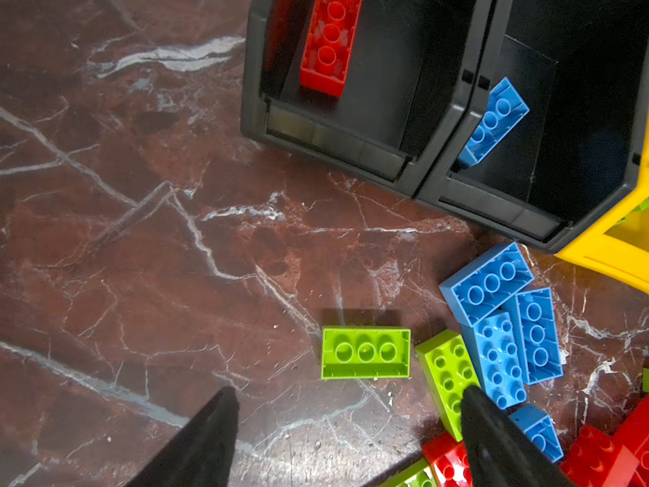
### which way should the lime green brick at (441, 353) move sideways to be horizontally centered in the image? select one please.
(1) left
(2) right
(1)

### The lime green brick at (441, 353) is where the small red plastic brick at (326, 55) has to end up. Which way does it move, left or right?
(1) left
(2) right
(2)

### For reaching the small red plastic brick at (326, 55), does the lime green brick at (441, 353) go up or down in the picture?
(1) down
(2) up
(2)

